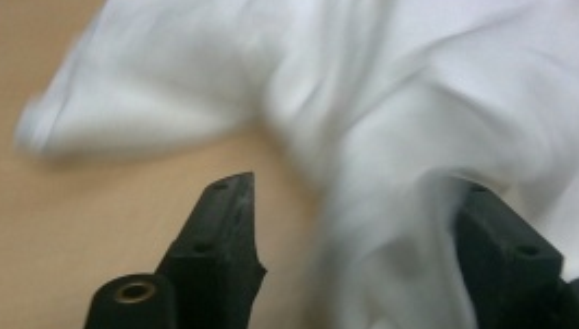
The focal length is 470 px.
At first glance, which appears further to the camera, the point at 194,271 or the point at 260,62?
the point at 260,62

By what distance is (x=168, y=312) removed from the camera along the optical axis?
0.066 m

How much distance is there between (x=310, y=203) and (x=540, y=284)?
5.08 inches

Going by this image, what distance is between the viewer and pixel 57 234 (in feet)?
0.649

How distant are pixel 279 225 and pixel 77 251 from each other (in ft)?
0.273

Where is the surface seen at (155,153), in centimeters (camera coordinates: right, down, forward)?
(-6.1, -0.5, 22.0)

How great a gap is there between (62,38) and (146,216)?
13.5 centimetres

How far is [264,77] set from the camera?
0.224m

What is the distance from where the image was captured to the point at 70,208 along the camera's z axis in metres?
0.205

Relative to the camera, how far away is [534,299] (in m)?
0.075

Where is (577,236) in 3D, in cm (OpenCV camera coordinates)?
(10.9, 2.7, 17.3)

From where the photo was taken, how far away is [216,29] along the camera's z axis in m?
0.227

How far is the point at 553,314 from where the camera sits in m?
0.074

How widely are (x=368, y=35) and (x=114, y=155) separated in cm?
13.0

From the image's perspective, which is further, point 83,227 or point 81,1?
point 81,1

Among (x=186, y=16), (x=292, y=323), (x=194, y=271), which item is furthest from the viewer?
(x=186, y=16)

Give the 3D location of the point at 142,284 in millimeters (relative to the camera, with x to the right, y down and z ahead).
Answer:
(-23, 19, 73)

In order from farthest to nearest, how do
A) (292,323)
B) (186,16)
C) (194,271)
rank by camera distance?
(186,16), (292,323), (194,271)

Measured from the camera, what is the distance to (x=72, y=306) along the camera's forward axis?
0.587 ft

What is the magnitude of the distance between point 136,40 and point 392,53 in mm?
119

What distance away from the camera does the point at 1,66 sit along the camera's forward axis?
0.262m

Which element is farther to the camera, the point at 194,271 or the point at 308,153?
the point at 308,153

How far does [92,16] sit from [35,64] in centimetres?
4.4
